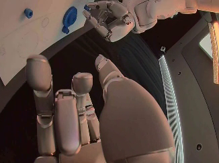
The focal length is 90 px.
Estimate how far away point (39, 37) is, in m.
0.194
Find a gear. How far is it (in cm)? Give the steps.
Position in the image: (69, 16)
Edge pixels: (62, 31), (74, 7)
Apparent span = sqrt((74 - 62)^2 + (31 - 7)^2) = 27 px
Real span: about 7.7 cm
Distance = focal length * real span / apparent span = 90 * 7.7 / 27 = 25.7 cm
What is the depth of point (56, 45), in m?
0.318
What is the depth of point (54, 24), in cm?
21.7
